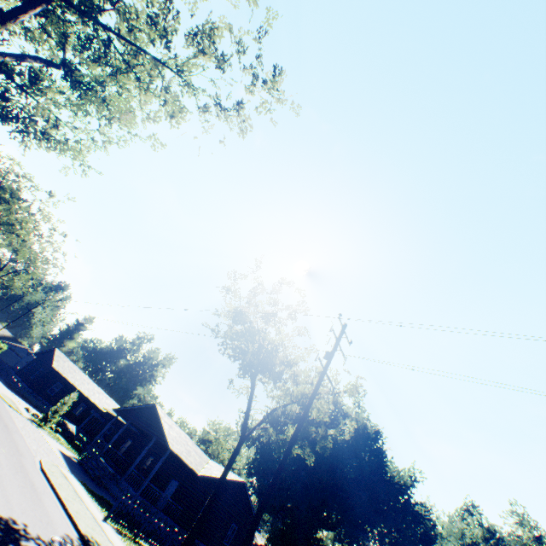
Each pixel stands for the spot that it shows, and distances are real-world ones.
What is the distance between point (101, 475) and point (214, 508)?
34.6 ft

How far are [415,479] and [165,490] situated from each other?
130ft

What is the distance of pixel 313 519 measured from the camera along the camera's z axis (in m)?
36.7

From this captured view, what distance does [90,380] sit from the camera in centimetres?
4622

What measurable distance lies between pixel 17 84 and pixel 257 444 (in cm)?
4835

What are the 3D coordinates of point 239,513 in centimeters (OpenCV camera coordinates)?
(-340, 2421, 2752)

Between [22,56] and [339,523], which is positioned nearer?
[22,56]

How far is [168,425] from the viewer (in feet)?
82.6

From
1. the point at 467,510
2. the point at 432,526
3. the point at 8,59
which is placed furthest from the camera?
the point at 432,526

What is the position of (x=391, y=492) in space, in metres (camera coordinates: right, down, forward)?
(17.01, 31.63, 39.31)

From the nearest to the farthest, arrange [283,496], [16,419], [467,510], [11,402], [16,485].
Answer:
1. [16,485]
2. [16,419]
3. [11,402]
4. [283,496]
5. [467,510]

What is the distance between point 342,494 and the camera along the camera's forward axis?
123 ft

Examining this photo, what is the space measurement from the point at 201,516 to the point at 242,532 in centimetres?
1612

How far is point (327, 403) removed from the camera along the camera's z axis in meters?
23.8

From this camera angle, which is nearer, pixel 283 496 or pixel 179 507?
pixel 179 507

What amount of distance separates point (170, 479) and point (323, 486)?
27.4m

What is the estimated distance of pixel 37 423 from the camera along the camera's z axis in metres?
25.1

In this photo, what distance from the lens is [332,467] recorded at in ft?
135

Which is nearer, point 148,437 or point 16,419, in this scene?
point 16,419

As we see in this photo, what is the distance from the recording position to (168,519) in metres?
21.7

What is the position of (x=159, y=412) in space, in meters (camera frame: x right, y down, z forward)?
(-10.56, 13.03, 25.50)

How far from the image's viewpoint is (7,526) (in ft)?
23.1

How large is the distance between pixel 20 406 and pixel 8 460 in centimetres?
2053
